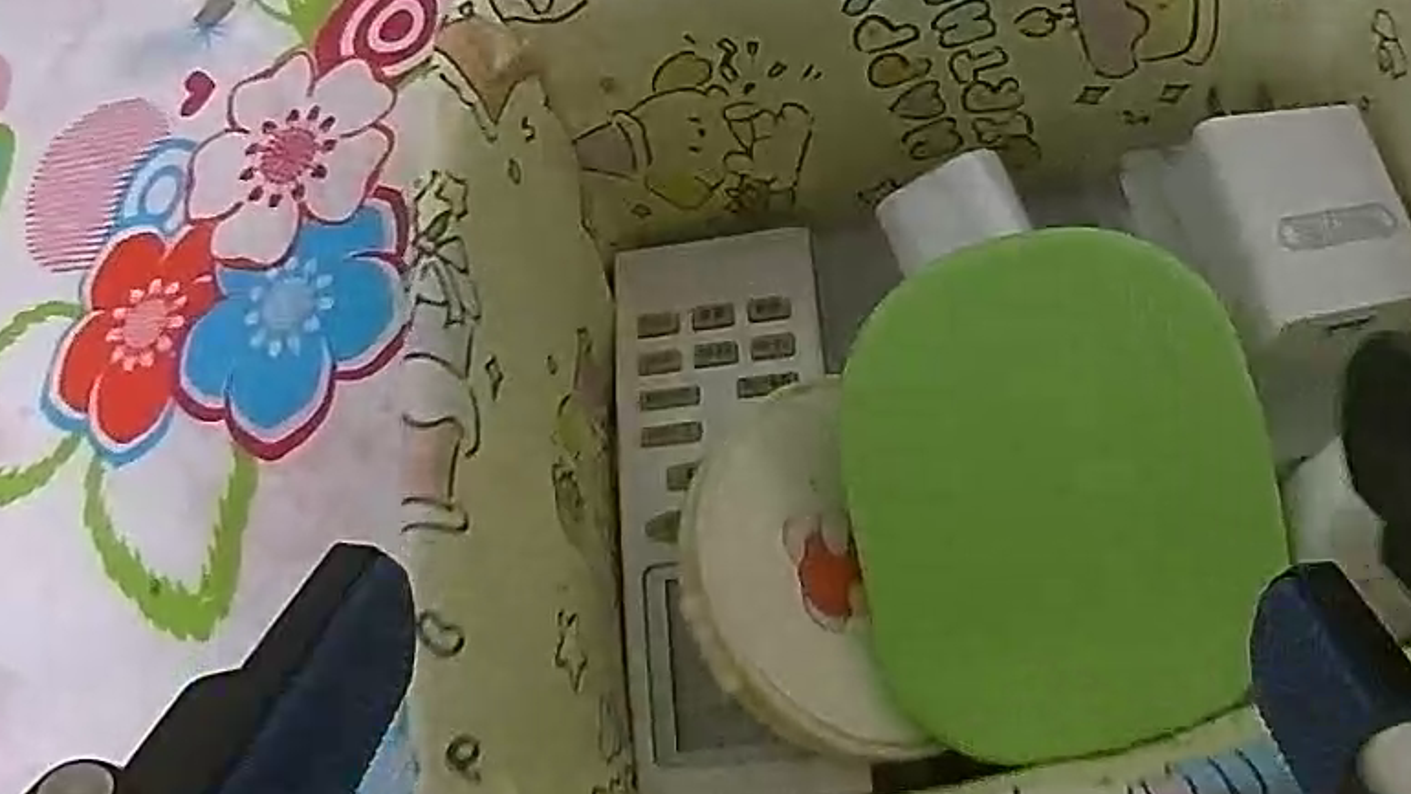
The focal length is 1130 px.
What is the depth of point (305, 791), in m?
0.082
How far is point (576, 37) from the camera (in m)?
0.201
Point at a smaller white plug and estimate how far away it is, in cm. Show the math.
Location: (950, 204)
Edges: (888, 238), (1013, 185)
Size in the image = √((1013 - 888)² + (238 - 185)²) = 136 px
True size ≈ 2.6 cm
Distance = focal length × true size / size in the image = 1130 × 2.6 / 136 = 21.6 cm
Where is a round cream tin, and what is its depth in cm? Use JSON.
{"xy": [766, 582], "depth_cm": 18.6}
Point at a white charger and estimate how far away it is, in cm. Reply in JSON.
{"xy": [1307, 215], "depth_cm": 19.8}
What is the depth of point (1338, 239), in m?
0.195
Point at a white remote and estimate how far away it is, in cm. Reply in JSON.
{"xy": [711, 343], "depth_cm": 23.1}
